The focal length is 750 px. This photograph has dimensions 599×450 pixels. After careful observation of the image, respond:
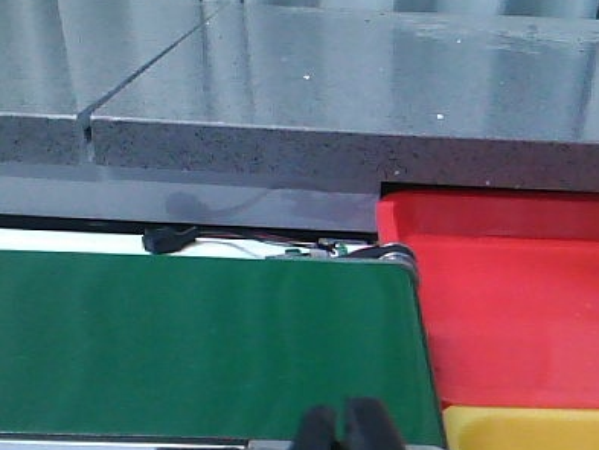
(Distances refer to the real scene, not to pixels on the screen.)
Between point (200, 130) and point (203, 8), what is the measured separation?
1.758 feet

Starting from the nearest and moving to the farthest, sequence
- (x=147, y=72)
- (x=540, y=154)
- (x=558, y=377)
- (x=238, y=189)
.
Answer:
(x=558, y=377), (x=540, y=154), (x=238, y=189), (x=147, y=72)

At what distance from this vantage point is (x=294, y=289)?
38.5 cm

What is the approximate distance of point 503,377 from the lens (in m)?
0.423

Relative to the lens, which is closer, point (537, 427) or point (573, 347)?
point (537, 427)

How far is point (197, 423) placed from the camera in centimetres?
29.0

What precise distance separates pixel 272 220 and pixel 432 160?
5.39 inches

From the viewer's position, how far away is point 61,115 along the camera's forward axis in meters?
0.562

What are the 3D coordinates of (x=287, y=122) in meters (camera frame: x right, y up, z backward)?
(-0.009, 0.077, -0.569)

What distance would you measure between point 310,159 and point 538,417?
0.899ft

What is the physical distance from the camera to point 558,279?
1.728ft

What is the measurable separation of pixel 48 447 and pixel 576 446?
238 millimetres

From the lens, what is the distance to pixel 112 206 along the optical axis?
60.7 centimetres

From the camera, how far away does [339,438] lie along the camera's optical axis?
3.89 inches

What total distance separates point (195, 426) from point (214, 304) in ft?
0.297

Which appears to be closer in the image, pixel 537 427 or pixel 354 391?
pixel 354 391

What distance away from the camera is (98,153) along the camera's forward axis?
572mm

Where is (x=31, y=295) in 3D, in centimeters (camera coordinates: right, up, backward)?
(-13.2, -3.5, -37.7)

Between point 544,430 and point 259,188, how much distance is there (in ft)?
1.004

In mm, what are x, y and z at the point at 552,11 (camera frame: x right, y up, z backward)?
(383, 322, -1139)

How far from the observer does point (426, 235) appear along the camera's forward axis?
1.905 feet

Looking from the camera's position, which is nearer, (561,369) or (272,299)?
(272,299)

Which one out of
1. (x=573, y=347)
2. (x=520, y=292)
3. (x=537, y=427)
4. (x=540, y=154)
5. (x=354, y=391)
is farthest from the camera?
(x=540, y=154)
